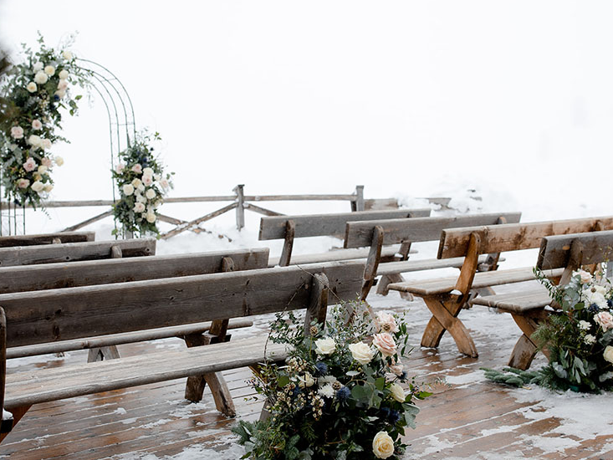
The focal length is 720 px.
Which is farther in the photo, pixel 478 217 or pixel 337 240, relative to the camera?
pixel 337 240

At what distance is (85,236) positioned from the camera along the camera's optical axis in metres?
5.20

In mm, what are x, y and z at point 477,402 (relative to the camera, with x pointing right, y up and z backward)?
(846, -853, -3588)

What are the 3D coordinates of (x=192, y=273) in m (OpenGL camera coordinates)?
(-0.53, -0.21, -3.37)

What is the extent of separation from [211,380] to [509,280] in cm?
237

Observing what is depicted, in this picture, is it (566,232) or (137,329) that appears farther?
(566,232)

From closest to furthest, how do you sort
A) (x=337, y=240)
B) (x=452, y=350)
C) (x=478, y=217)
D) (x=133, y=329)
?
(x=133, y=329) → (x=452, y=350) → (x=478, y=217) → (x=337, y=240)

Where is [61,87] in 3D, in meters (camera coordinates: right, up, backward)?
(-2.07, 1.20, -6.05)

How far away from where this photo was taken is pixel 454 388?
3848 mm

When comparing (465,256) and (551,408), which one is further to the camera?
(465,256)

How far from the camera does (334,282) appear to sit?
117 inches

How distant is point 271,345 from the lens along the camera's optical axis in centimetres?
310

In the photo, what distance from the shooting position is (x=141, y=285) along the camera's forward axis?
8.23ft

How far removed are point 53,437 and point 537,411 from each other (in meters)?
2.25

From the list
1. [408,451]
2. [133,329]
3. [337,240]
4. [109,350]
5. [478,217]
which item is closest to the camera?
[133,329]

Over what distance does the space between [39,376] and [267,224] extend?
8.80 feet

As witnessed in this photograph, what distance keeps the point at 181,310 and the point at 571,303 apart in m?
2.18

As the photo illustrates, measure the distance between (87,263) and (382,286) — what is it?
401 centimetres

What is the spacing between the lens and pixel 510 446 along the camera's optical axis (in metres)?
3.02

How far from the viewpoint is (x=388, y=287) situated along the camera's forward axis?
509 centimetres

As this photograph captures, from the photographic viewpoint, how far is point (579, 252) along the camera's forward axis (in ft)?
13.3

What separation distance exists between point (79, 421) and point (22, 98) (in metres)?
3.46

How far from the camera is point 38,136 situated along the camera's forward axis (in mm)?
6098
